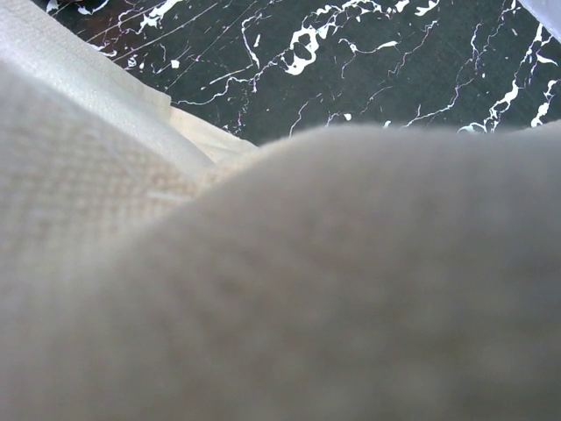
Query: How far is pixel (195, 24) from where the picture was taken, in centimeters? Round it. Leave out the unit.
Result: 26
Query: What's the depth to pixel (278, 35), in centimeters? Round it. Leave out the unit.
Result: 27
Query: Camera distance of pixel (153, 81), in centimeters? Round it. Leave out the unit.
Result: 25
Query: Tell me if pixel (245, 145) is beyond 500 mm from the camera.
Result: No
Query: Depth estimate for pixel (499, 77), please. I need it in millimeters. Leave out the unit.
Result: 299
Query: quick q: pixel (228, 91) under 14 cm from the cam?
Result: No
